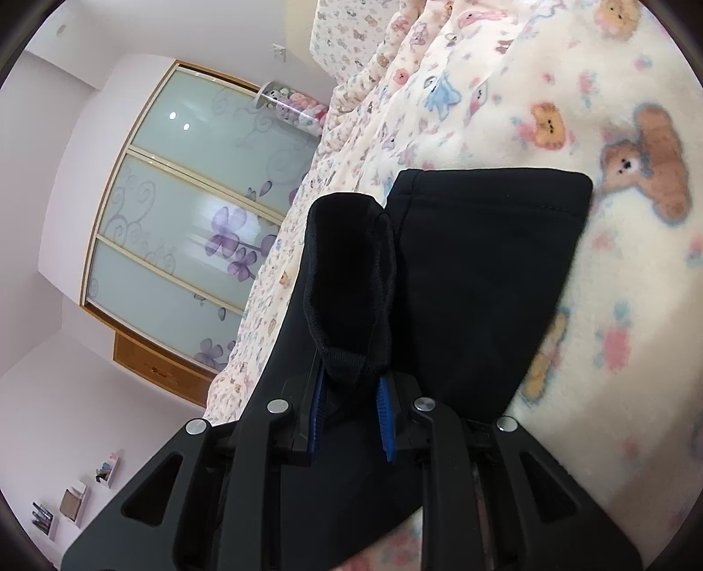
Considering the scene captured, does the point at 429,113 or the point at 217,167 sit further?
the point at 217,167

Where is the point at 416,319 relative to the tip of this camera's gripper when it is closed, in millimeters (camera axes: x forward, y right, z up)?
(-14, 27, 22)

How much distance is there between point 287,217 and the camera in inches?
41.43

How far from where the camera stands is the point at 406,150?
7.17 inches

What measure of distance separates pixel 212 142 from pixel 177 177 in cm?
40.4

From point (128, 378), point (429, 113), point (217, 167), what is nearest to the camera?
point (429, 113)

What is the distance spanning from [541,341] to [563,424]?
2.6 centimetres

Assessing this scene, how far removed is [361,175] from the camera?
0.299m

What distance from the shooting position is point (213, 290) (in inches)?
82.16

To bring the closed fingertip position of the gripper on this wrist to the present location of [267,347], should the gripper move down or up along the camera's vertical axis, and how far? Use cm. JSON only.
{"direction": "down", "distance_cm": 6.1}

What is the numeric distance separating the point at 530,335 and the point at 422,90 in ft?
0.749

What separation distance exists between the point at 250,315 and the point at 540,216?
46.66 inches

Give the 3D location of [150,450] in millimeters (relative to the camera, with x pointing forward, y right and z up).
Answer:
(1846, -2104, -1729)

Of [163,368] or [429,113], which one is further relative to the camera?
[163,368]

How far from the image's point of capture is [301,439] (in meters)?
0.064

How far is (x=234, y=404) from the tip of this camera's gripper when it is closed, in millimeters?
516

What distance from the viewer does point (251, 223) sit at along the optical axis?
2017 mm

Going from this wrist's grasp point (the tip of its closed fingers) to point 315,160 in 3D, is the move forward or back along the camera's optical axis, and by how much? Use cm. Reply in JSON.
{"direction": "forward", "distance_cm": 82.9}

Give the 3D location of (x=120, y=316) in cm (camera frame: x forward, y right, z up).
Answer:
(191.8, -225.7, -30.4)

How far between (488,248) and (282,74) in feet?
6.517

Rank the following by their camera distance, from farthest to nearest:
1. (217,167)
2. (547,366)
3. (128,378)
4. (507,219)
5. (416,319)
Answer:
(128,378), (217,167), (416,319), (507,219), (547,366)

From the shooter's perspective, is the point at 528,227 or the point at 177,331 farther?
the point at 177,331

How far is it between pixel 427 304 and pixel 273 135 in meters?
2.218

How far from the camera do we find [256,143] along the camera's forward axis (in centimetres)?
184.3

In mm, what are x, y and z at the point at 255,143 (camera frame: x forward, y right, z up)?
(1843, -761, 1132)

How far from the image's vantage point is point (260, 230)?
2.050 m

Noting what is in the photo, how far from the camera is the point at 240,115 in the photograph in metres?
1.741
